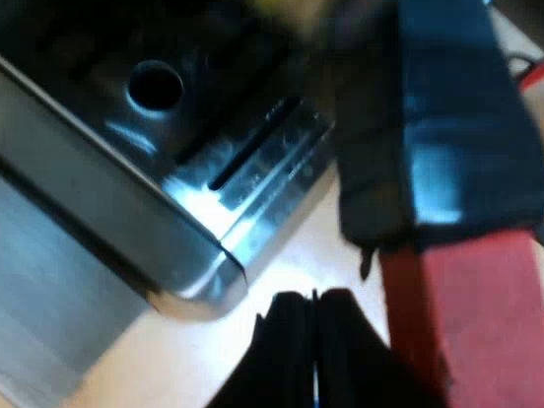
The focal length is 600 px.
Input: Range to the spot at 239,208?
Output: 21.7 centimetres
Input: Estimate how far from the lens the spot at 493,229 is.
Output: 9.1 centimetres
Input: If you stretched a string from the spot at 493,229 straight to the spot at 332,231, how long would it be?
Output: 19.2 centimetres
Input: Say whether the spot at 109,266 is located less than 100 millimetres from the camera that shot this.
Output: no
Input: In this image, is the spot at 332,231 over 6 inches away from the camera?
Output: yes
